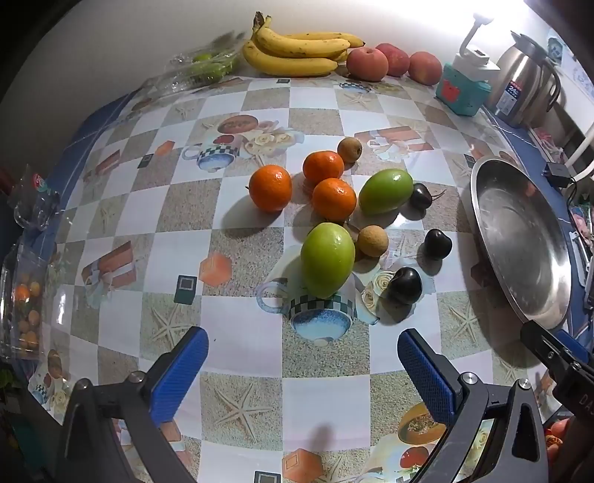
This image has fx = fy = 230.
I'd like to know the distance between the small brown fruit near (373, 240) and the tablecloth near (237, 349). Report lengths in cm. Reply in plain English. The 3D distance between the small brown fruit near (373, 240) and the tablecloth near (237, 349) comes to 13.5 centimetres.
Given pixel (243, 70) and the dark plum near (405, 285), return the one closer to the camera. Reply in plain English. When pixel (243, 70) and the dark plum near (405, 285) are compared by distance to the camera, the closer is the dark plum near (405, 285).
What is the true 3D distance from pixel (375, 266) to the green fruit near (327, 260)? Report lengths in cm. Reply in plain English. Measured point to point, pixel (375, 266) and the green fruit near (327, 260) are 5.7 centimetres apart.
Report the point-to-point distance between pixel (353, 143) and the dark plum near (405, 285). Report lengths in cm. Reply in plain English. Measured point to point, pixel (353, 143) and the dark plum near (405, 285) are 14.6 centimetres apart.
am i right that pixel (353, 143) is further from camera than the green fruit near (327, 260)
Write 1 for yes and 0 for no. 1
